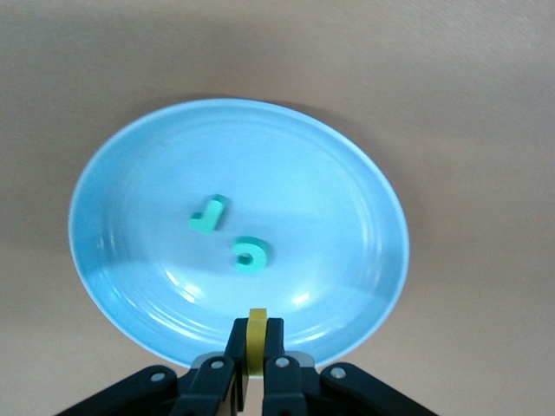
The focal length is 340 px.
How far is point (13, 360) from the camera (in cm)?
28.7
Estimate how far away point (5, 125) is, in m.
0.187
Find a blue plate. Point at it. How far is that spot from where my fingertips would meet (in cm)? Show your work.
Where the fingertips would meet: pixel (259, 338), depth: about 16.4 cm
Blue plate: pixel (299, 191), depth: about 19.6 cm
Forward = object depth - fingertip depth = 19.6 - 16.4 = 3.2 cm
Right of the fingertips: about 2.2 cm
Down from the fingertips: about -7.4 cm
Distance = sqrt(forward^2 + right^2 + down^2) = sqrt(3.2^2 + 2.2^2 + (-7.4)^2) = 8.4 cm
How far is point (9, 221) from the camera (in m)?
0.218
